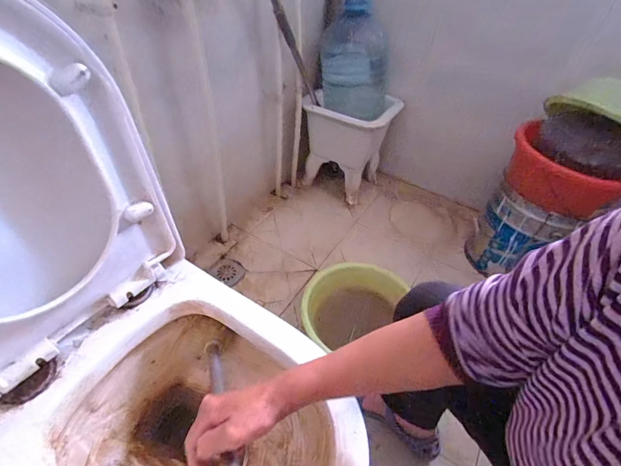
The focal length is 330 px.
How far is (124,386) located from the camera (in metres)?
0.52

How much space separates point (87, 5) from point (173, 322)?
543mm

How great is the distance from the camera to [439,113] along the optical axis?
4.145 ft

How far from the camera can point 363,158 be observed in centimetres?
131.5

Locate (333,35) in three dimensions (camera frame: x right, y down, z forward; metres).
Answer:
(0.074, -0.629, 1.061)

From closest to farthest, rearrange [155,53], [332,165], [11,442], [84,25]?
[11,442] → [84,25] → [155,53] → [332,165]

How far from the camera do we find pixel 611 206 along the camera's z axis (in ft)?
2.71

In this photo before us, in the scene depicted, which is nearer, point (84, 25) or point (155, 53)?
point (84, 25)

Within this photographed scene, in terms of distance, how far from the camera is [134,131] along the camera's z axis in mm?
418

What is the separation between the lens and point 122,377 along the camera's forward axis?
0.52 metres

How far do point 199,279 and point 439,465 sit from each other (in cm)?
68.7

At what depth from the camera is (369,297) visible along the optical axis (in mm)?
950

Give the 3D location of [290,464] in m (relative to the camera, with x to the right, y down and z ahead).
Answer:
(-0.030, 0.355, 0.510)

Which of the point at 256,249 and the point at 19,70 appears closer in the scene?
the point at 19,70

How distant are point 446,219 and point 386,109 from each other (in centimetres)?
47.7

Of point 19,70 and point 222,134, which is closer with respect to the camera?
point 19,70

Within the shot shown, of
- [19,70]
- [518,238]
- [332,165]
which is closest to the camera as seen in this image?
[19,70]

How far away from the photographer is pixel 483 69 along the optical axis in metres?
1.03

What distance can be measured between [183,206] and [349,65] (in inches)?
28.23

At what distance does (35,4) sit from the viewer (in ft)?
1.00

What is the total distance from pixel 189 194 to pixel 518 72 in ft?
3.60

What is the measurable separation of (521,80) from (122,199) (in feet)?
3.98

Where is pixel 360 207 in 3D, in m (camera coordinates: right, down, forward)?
(0.202, -0.101, 1.335)
